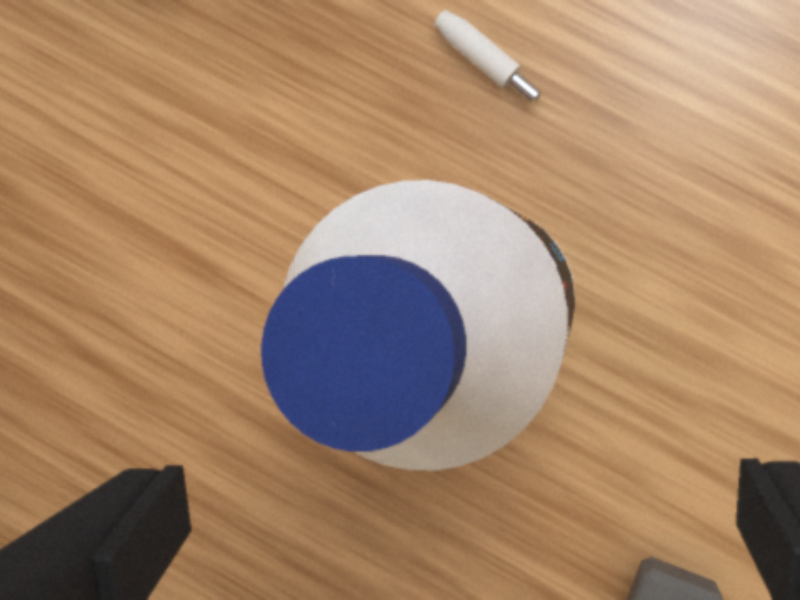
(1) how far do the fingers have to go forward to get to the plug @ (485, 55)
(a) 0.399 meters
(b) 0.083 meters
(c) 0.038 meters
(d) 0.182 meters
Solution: (d) 0.182 meters
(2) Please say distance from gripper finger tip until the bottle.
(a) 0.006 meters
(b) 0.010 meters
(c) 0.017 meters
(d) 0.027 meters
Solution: (d) 0.027 meters
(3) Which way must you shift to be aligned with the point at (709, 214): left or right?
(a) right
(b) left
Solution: (a) right
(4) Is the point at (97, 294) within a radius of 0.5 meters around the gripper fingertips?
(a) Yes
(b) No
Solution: (a) Yes
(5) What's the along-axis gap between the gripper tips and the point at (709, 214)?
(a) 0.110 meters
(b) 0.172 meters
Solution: (b) 0.172 meters
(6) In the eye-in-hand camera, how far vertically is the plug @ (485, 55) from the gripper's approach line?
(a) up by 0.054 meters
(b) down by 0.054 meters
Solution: (a) up by 0.054 meters
